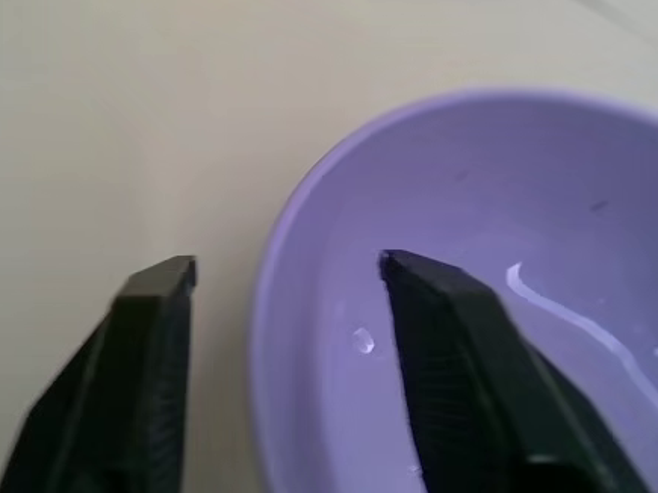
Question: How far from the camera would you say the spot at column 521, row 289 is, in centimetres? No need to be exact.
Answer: 16 centimetres

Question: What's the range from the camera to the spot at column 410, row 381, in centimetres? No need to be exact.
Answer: 9 centimetres

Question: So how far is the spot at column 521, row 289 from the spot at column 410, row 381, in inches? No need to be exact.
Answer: 3 inches

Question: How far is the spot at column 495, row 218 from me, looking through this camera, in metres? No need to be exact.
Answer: 0.15 metres

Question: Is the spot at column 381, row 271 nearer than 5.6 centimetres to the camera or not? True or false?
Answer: False

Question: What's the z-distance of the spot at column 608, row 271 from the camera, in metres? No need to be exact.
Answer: 0.15 metres

